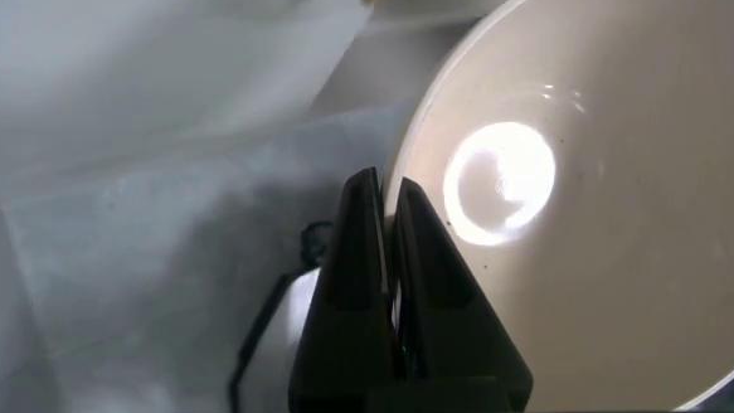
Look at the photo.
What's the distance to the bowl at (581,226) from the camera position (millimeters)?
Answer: 189 millimeters
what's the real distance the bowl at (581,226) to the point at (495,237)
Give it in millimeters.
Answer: 39 millimeters
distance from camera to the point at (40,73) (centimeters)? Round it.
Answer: 23 centimeters
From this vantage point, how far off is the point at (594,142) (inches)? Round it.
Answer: 7 inches
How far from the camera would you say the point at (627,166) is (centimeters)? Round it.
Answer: 18 centimeters
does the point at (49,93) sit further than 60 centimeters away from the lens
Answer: no
